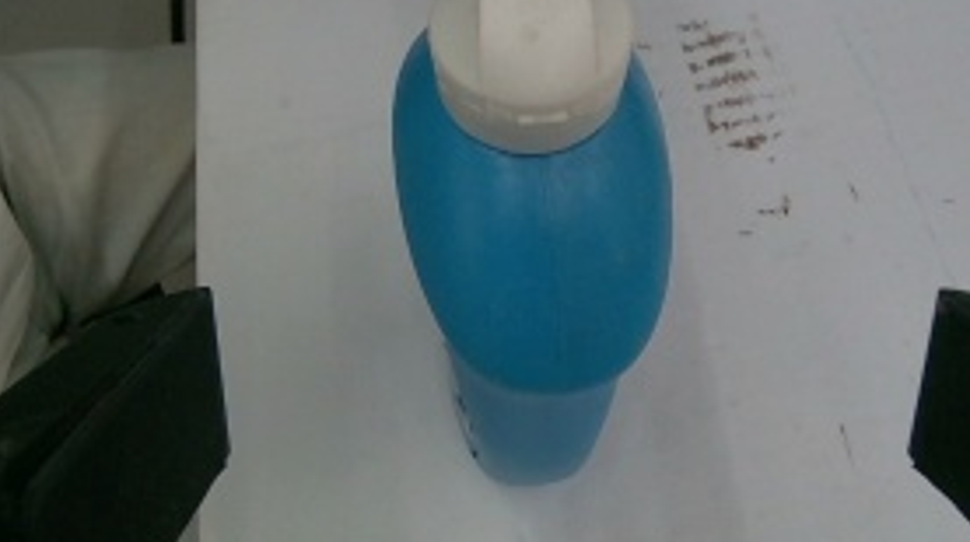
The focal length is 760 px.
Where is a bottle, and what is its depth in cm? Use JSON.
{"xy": [530, 148], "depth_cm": 12.4}
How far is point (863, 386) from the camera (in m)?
0.286
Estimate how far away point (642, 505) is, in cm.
27.2
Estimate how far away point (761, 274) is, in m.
0.305
